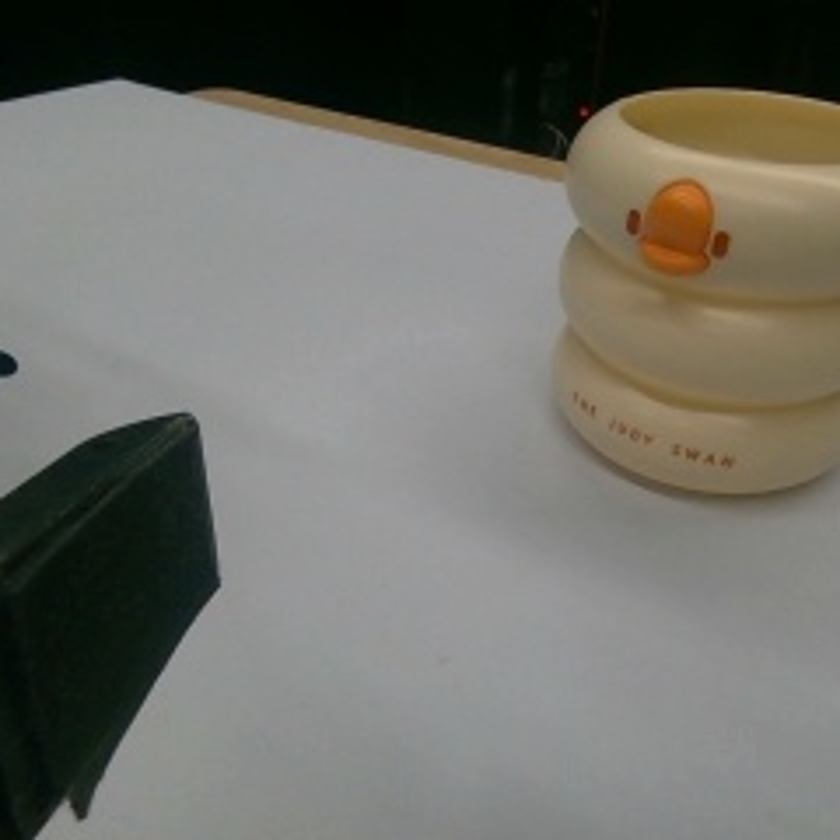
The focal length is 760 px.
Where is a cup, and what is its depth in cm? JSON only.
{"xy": [747, 292], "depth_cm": 18.7}
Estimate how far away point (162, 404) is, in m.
0.260
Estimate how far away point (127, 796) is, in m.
0.152
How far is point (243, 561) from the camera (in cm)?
20.4
